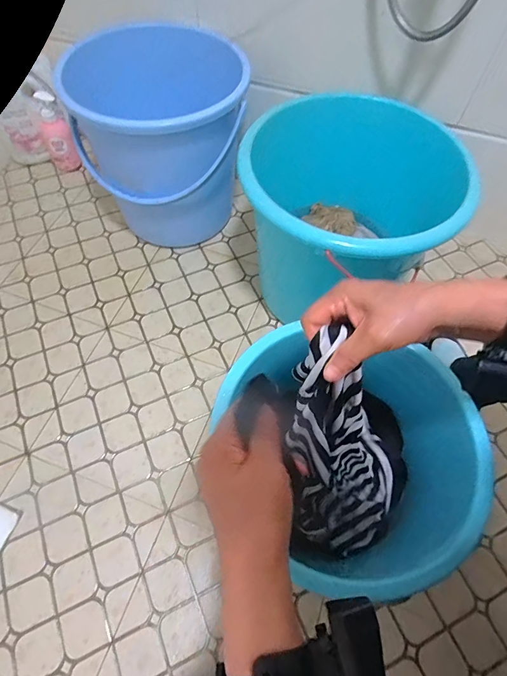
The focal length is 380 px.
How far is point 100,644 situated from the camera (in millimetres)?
621

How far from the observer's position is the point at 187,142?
2.414 ft

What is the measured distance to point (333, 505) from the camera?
20.94 inches

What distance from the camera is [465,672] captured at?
1.993 feet

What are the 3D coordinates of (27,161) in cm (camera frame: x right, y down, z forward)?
(-67.5, -52.5, 114.0)

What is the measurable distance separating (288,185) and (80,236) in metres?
0.560

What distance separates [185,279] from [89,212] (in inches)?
14.09

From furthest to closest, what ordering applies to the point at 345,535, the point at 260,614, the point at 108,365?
the point at 108,365 → the point at 345,535 → the point at 260,614

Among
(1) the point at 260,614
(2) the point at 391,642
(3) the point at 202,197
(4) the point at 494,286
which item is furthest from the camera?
(3) the point at 202,197

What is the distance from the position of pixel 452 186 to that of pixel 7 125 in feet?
3.681

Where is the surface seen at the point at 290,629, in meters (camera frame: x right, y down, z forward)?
(0.021, 0.164, 0.215)

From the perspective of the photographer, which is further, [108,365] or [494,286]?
[108,365]

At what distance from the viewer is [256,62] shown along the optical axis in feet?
3.006

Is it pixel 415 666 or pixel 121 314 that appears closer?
pixel 415 666

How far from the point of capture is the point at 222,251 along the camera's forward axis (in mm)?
1000

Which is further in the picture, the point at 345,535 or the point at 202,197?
the point at 202,197

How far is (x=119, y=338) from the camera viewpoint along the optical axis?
878 millimetres

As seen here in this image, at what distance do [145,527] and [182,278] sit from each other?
0.557 m

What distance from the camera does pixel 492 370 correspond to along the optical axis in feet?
1.054

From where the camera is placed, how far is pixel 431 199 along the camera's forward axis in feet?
2.565

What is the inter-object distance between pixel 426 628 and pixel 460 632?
0.178 feet

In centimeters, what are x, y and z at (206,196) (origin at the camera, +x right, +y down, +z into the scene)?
(-11.9, -35.4, 95.9)

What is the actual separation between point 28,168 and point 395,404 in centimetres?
119.7
